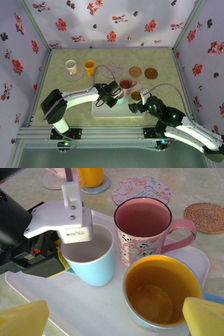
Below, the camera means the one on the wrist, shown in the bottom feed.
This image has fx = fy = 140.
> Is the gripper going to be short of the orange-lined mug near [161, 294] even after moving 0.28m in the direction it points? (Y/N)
N
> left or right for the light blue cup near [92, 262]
Hmm, left.
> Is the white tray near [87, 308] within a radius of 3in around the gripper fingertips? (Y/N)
N
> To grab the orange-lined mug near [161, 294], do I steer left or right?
right
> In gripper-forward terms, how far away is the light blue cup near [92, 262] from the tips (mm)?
94mm more.
